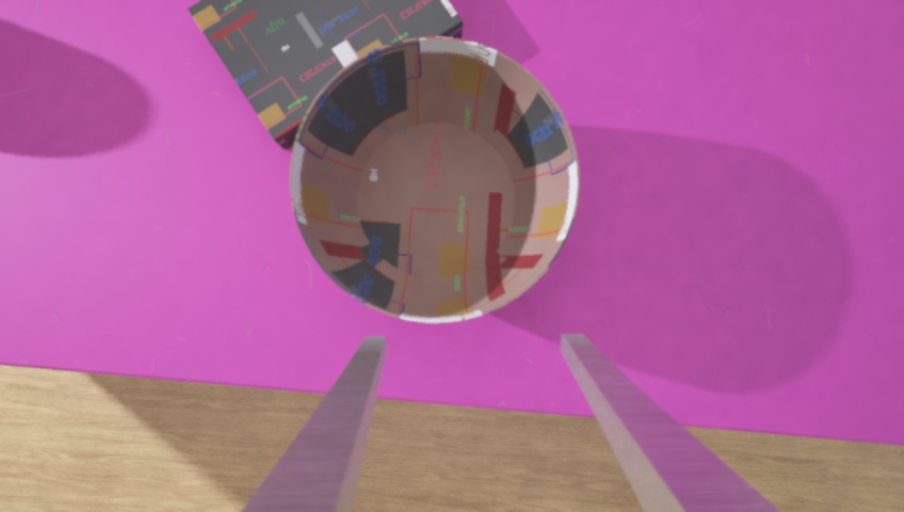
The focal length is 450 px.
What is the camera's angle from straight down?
4°.
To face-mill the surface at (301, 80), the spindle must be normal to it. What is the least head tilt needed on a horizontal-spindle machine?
90°.
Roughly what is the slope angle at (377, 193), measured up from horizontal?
0°.
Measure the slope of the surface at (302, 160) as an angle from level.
86°.
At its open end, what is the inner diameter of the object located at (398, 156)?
123 mm.
